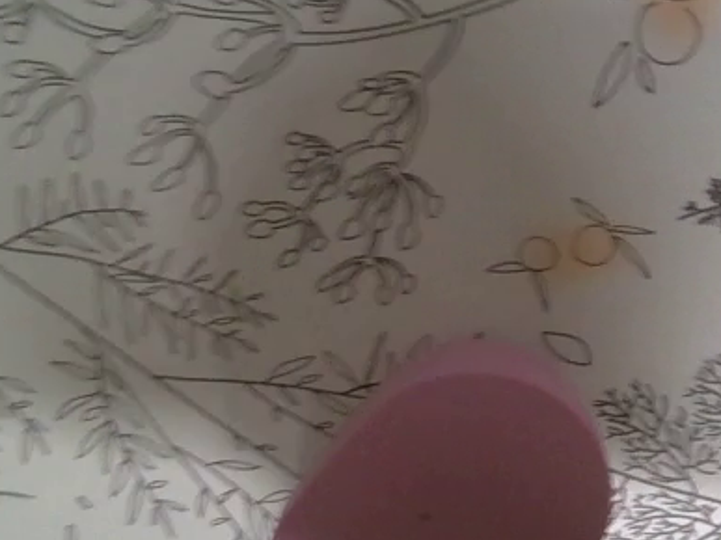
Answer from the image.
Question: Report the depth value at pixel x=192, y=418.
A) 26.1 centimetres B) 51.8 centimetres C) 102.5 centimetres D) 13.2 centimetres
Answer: D

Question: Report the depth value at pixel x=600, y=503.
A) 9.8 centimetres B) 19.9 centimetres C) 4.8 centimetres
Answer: A

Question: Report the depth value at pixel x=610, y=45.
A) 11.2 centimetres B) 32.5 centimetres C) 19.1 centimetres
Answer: A

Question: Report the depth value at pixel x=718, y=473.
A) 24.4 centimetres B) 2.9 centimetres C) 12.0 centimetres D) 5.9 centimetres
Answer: C

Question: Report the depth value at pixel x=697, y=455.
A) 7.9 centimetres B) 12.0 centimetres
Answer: B

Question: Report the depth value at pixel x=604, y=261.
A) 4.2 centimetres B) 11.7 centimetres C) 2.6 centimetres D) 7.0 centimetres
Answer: B

